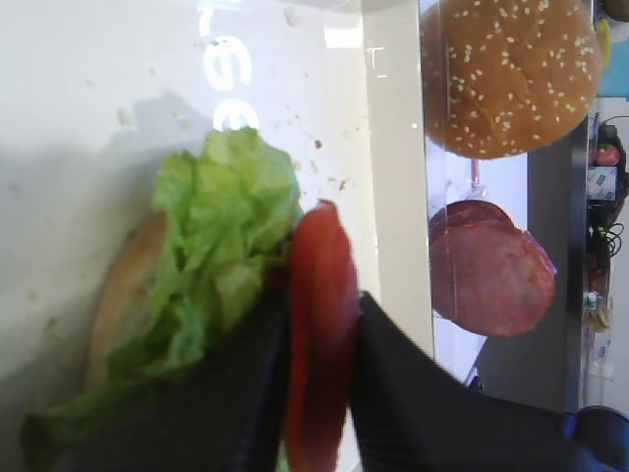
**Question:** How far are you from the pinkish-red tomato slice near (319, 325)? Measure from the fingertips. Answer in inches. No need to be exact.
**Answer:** 1 inch

